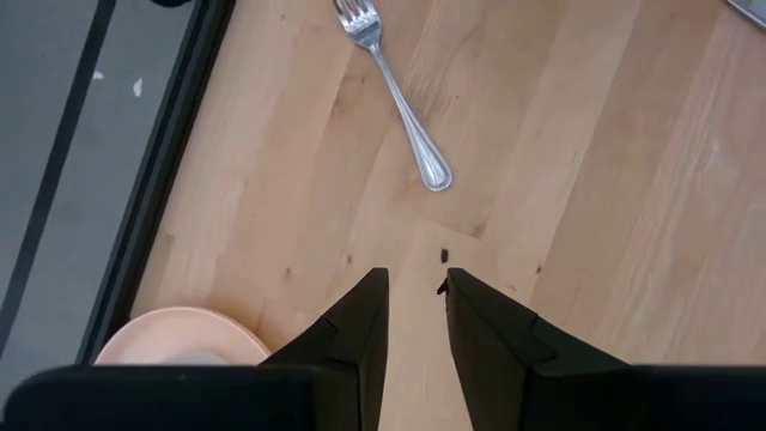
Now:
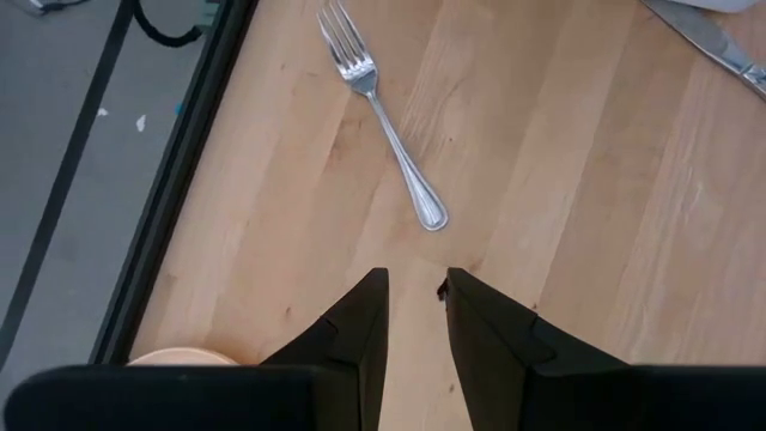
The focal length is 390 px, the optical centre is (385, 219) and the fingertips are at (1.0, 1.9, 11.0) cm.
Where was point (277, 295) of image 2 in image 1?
[277, 255]
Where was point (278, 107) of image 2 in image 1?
[277, 61]
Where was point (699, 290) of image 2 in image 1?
[707, 254]
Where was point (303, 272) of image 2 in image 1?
[304, 232]
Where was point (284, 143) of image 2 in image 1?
[284, 99]
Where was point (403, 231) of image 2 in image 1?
[407, 192]
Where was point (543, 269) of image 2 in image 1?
[550, 233]
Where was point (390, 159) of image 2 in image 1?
[394, 116]
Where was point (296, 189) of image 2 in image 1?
[296, 148]
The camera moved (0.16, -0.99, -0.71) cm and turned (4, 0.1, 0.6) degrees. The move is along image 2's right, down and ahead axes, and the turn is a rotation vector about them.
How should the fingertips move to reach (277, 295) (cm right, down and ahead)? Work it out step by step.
Same point in image 1: (277, 255)
Lens distortion: small
Without the rotation = (277, 255) rotated by (-4, -0.1, -0.6) degrees = (276, 284)
Parallax in y = 284 - 295 = -11 px
Pixels from centre = 284 - 219 = 65 px
Depth = (focal length · move down - pixels from centre · move ahead) / parallax = (390 · (-0.99) - 65 · (-0.71)) / (-11) = (-386.1 - (-46.15)) / (-11) = -339.95 / (-11) = 30.9 cm
Right of the camera = (x - centre x) · depth / focal length = (277 - 385) · 30.9 / 390 = -8.6 cm
Down from the camera = (y - centre y) · depth / focal length = (295 - 219) · 30.9 / 390 = 6.0 cm
From the fingertips = (right, down, depth) - fingertips = (-8.6, 6.0, 30.9) - (1.0, 1.9, 11.0) = (-9.6, 4.1, 19.9) cm
Is that point where the fingertips would close? no
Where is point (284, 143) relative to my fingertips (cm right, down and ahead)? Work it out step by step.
Same point in image 1: (284, 99)
Lens distortion: small
Without the rotation = (284, 99) rotated by (-4, -0.1, -0.6) degrees = (284, 129)
Parallax in y = 129 - 143 = -14 px
Pixels from centre = 129 - 219 = -90 px
Depth = (focal length · move down - pixels from centre · move ahead) / parallax = (390 · (-0.99) - (-90) · (-0.71)) / (-14) = (-386.1 - 63.9) / (-14) = -450 / (-14) = 32.1 cm
Right of the camera = (x - centre x) · depth / focal length = (284 - 385) · 32.1 / 390 = -8.3 cm
Down from the camera = (y - centre y) · depth / focal length = (143 - 219) · 32.1 / 390 = -6.3 cm
From the fingertips = (right, down, depth) - fingertips = (-8.3, -6.3, 32.1) - (1.0, 1.9, 11.0) = (-9.3, -8.2, 21.1) cm
Is that point where the fingertips would close? no
